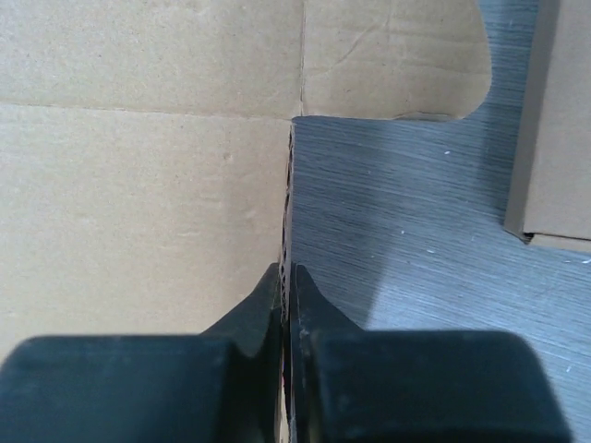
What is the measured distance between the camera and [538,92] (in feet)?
0.548

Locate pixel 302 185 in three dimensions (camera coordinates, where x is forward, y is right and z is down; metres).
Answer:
(0.265, 0.009, -0.029)

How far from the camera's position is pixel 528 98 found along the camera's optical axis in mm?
190

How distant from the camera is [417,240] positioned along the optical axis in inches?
9.43

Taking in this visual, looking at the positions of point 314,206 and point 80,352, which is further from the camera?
point 314,206

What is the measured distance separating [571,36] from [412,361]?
18.5 cm

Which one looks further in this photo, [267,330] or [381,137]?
[381,137]

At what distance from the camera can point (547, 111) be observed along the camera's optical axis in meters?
0.157

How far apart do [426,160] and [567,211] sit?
90 mm

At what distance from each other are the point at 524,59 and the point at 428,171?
82 mm

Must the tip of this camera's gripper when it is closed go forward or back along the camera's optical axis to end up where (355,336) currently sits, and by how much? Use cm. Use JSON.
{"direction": "back", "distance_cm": 11.5}

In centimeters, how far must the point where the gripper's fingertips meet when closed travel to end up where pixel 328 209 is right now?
11.8

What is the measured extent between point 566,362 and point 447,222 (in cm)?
10.7

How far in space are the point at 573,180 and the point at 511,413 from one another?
168 mm

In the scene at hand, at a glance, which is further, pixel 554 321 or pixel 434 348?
pixel 554 321

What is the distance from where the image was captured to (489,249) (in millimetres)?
225

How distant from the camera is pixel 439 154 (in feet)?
0.755

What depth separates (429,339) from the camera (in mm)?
34

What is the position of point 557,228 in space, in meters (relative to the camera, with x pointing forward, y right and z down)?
(0.160, 0.119, 0.001)

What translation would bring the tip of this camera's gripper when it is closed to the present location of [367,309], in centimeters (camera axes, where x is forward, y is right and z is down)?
(10.6, 5.7, 4.1)

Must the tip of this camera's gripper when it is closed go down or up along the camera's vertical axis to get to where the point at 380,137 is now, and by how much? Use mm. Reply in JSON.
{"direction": "up", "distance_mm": 77}

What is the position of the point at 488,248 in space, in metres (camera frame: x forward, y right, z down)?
(0.225, 0.124, 0.014)

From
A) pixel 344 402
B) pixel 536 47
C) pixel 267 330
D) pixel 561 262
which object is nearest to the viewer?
pixel 344 402

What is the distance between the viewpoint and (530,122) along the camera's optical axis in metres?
0.180

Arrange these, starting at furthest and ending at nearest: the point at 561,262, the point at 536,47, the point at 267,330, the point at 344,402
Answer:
1. the point at 561,262
2. the point at 536,47
3. the point at 267,330
4. the point at 344,402

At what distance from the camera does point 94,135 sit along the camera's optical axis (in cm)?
23.3

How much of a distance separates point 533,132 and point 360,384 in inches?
7.25
